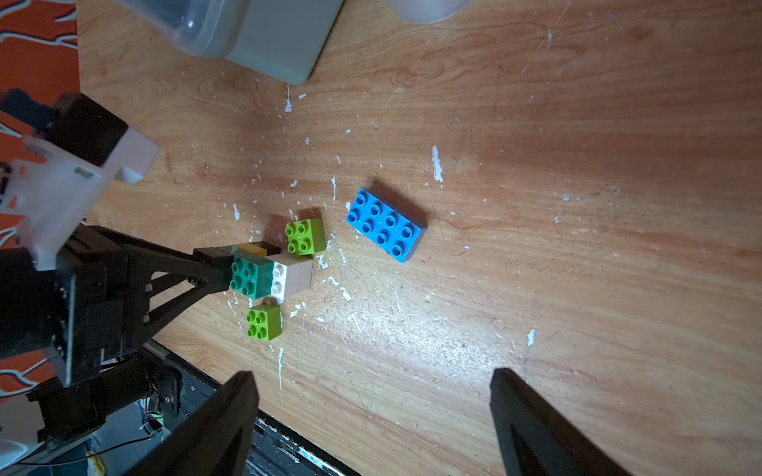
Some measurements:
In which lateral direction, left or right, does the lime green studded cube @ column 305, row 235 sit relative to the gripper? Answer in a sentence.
The lime green studded cube @ column 305, row 235 lies to the gripper's left.
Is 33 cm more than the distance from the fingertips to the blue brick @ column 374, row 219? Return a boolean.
true
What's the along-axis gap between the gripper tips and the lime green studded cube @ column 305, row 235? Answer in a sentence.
Looking down the gripper's axis, the fingertips are behind the lime green studded cube @ column 305, row 235 by 17.0 cm.
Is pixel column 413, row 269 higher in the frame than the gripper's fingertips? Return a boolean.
True.
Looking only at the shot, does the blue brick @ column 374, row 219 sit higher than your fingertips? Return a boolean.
True.
